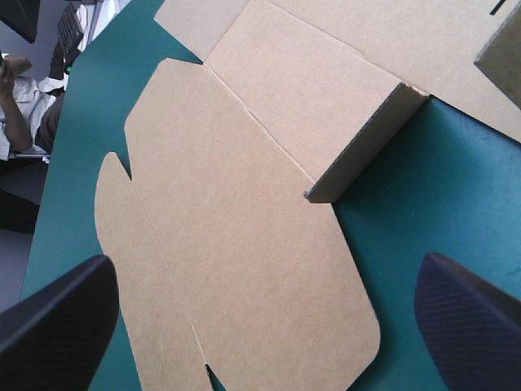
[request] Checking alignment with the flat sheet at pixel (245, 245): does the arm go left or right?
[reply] left
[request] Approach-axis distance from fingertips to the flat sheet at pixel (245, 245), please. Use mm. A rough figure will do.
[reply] 207 mm
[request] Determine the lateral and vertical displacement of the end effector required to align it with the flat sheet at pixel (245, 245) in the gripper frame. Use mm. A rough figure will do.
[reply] left 15 mm, then down 109 mm
